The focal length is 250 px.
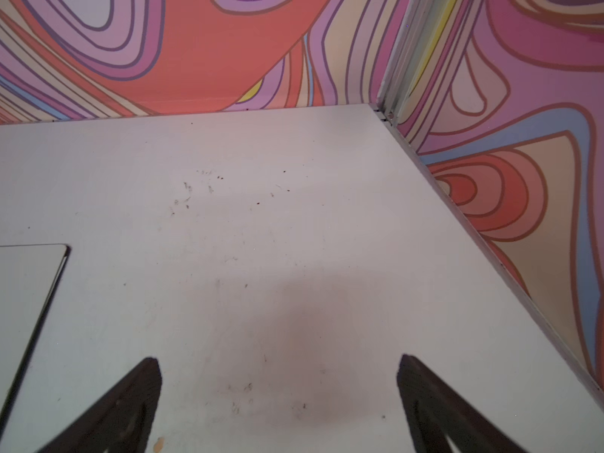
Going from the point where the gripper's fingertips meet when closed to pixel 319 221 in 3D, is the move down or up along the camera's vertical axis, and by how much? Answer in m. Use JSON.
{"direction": "up", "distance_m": 0.054}

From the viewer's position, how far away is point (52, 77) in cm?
32.4

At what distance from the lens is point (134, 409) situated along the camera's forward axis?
7.5 cm

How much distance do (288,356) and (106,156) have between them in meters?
0.32

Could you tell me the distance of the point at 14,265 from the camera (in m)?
0.20

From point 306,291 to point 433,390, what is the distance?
0.15 metres

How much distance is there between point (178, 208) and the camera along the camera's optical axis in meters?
0.27

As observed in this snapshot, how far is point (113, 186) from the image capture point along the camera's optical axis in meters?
0.27

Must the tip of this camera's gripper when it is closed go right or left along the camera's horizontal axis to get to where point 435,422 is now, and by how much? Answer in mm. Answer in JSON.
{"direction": "right", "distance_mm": 49}

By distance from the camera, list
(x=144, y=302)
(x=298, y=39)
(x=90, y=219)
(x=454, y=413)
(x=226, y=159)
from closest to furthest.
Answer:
(x=454, y=413) < (x=144, y=302) < (x=90, y=219) < (x=226, y=159) < (x=298, y=39)

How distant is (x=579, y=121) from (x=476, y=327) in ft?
0.63

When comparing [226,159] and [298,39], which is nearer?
[226,159]

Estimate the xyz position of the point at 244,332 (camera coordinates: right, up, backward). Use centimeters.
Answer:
(-4.7, -7.9, -20.0)

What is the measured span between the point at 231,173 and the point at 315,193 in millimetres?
105

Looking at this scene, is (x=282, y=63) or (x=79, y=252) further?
(x=282, y=63)

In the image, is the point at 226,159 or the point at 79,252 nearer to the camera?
the point at 79,252

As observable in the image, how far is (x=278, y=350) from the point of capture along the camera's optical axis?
0.641 feet

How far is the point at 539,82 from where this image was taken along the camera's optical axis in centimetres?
27.0

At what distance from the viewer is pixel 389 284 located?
0.795 ft

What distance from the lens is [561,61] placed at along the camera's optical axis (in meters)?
0.25

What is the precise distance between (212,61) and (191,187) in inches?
7.90

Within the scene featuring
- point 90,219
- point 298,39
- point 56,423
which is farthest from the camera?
point 298,39

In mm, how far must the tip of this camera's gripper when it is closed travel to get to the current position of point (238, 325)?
118

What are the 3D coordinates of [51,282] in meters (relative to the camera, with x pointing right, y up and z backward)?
(-0.216, -0.045, -0.199)

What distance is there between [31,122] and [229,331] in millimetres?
451

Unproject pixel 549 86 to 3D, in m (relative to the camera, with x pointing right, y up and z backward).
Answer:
(0.231, 0.124, -0.262)

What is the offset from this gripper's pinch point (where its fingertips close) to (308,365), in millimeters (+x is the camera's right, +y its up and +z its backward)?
(14, -48, -98)
